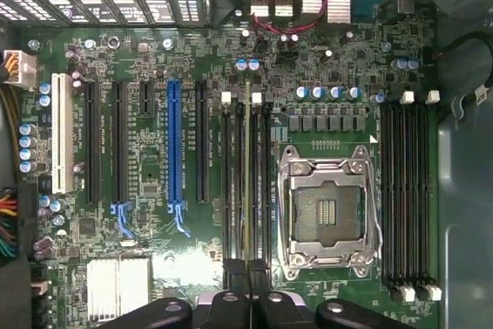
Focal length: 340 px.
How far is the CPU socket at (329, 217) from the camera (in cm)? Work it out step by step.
Real size ≈ 8.4 cm
Opposite edges: (327, 158), (331, 266)
Size in pixels = √((331 − 327)² + (266 − 158)²) = 108 px
Depth = focal length × real size ÷ size in pixels = 340 × 8.4 ÷ 108 = 26.4 cm
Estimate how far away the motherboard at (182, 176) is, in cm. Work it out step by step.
Real size ≈ 31.9 cm
Opposite edges: (28, 180), (437, 171)
Size in pixels = √((437 − 28)² + (180 − 171)²) = 409 px
Depth = focal length × real size ÷ size in pixels = 340 × 31.9 ÷ 409 = 26.5 cm
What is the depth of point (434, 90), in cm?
27.4
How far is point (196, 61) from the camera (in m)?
0.265
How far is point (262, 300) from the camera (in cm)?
10.1
